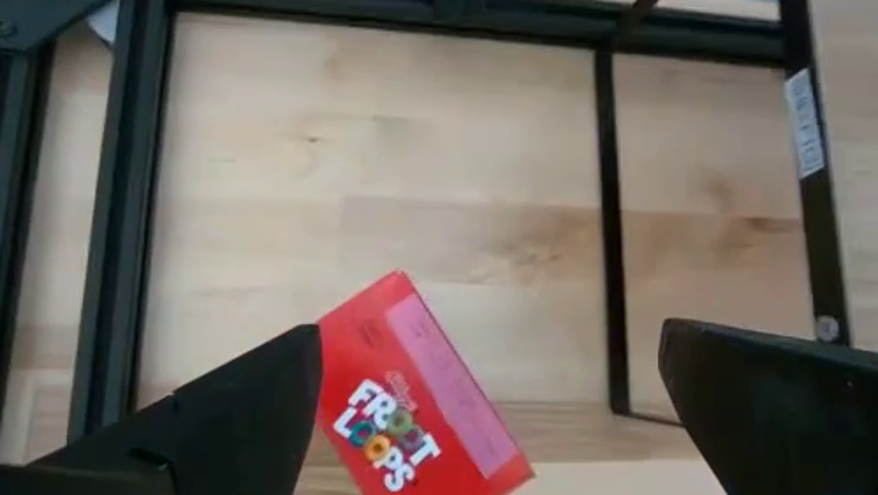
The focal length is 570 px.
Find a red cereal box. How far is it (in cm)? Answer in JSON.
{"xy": [416, 430], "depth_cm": 15.9}
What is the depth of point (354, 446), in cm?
15.5
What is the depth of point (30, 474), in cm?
4.2
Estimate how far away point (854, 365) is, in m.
0.07
